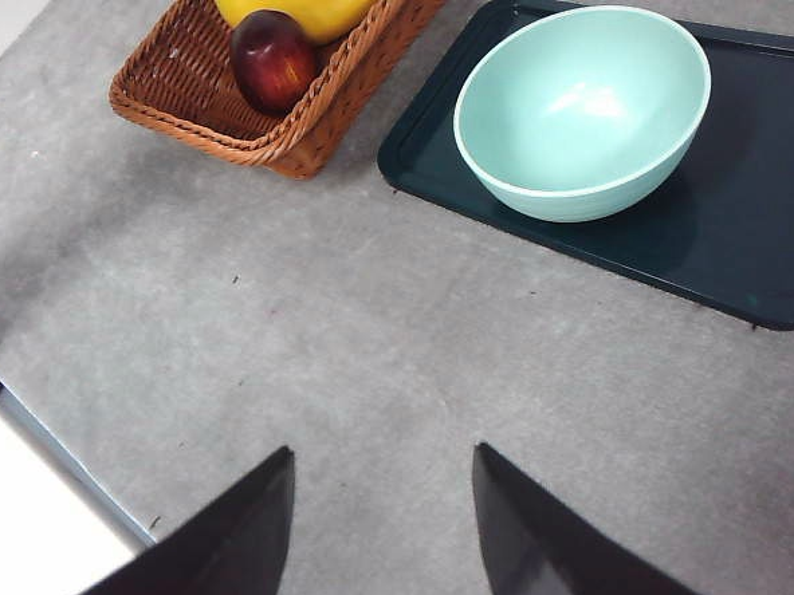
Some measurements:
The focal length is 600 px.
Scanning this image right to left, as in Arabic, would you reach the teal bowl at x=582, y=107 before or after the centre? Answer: before
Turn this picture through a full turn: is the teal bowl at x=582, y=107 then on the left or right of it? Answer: right
